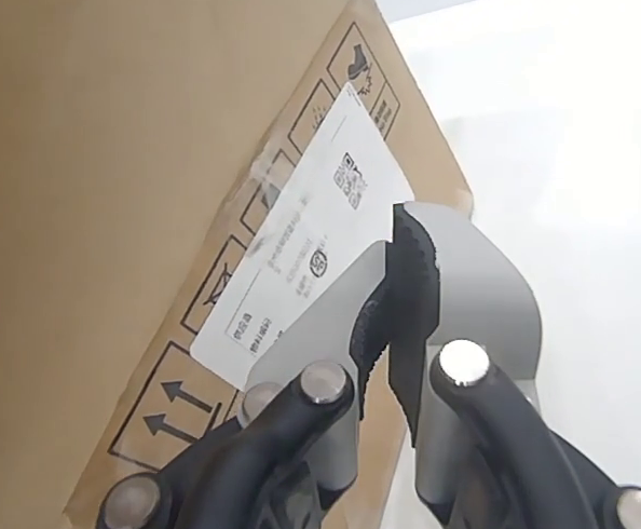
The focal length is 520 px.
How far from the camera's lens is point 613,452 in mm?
204

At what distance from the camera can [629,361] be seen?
0.734 ft

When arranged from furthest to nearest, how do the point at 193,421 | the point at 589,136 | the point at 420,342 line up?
the point at 589,136
the point at 193,421
the point at 420,342

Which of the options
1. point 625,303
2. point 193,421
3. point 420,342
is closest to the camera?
point 420,342

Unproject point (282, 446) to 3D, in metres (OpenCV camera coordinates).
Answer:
(-0.006, 0.027, 0.079)

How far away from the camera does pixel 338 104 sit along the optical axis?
212 millimetres

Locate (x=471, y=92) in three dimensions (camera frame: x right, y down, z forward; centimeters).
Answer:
(11.7, -13.9, 39.9)

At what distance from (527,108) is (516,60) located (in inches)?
2.38

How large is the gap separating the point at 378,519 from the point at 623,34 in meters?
0.37

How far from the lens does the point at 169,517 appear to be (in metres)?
0.07

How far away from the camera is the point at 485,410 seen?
0.253ft

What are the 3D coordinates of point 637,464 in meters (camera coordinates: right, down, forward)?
(0.129, 0.084, 0.197)

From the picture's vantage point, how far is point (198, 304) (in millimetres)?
166

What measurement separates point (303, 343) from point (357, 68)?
0.513 ft

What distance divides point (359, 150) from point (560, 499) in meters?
0.18

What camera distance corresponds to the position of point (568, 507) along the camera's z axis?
63mm

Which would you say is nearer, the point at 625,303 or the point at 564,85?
the point at 625,303

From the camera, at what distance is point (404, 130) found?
0.843 feet

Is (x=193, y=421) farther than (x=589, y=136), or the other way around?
(x=589, y=136)

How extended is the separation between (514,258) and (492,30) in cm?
24.6

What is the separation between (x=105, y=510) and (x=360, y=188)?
0.18 metres

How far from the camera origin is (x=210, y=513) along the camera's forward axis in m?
0.07
